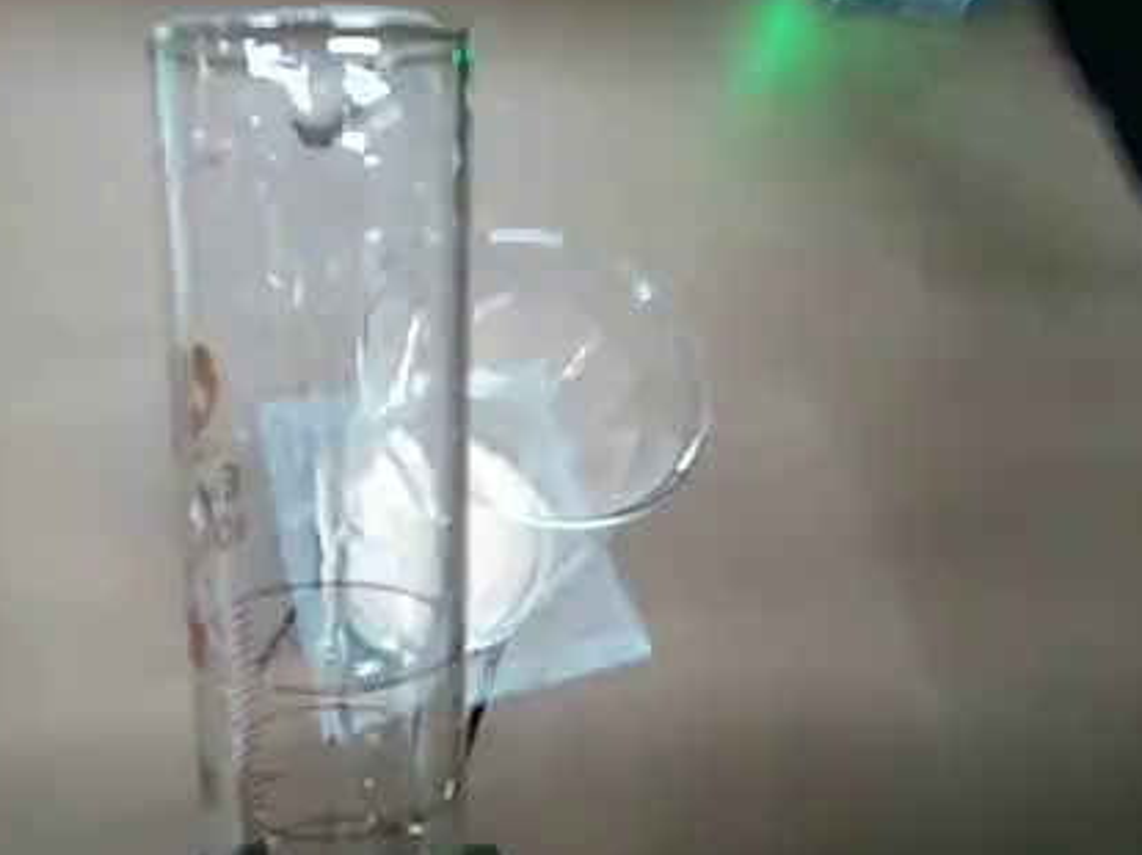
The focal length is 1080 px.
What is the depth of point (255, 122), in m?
0.10
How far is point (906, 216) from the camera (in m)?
0.71
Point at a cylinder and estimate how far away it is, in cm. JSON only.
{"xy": [313, 128], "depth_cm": 10.4}
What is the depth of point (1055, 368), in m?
0.69
